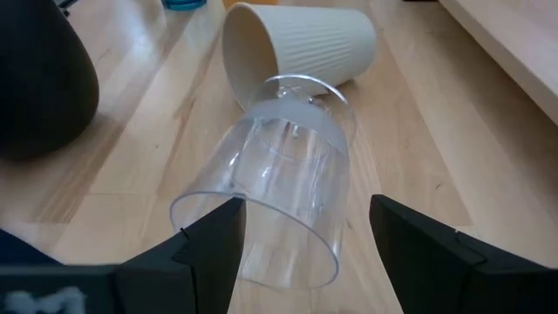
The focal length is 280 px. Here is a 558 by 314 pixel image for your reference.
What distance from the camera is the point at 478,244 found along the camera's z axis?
66 millimetres

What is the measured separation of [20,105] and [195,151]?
10.3 cm

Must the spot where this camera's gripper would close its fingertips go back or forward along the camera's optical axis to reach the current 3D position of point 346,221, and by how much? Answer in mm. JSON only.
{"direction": "forward", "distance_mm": 54}

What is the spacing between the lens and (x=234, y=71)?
0.752 feet

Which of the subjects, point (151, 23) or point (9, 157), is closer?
point (9, 157)

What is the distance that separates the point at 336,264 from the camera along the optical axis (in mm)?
144

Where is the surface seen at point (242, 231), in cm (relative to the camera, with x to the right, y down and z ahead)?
(-1.3, 2.5, 9.6)

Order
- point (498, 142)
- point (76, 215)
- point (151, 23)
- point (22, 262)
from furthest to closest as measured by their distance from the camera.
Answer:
point (151, 23)
point (498, 142)
point (76, 215)
point (22, 262)

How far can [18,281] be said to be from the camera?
3.5 cm

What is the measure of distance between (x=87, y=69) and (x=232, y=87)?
0.340 feet

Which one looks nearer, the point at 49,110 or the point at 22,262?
the point at 22,262

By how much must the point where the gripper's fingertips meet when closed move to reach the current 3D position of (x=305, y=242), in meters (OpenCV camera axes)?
(0.004, 0.028, 0.047)

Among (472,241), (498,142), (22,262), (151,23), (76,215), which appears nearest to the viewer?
(472,241)

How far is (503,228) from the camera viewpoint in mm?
158

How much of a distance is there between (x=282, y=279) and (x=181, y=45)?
27.4cm

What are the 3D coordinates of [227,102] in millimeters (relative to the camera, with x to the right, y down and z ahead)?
(-45, -48, 241)

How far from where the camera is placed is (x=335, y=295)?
0.14 metres

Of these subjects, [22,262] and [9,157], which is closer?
[22,262]

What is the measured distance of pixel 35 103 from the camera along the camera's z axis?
0.549ft

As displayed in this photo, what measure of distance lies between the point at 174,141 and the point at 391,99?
18.0 cm

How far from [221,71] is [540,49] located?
0.26 m

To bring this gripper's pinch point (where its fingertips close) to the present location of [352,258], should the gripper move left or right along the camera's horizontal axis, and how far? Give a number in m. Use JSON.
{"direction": "right", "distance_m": 0.028}

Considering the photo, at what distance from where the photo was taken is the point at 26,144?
178mm

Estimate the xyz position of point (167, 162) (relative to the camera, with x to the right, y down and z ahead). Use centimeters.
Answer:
(-7.8, 0.3, 19.7)

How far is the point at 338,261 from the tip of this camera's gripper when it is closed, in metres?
0.06

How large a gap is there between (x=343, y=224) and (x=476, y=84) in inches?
7.72

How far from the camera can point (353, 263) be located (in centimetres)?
14.7
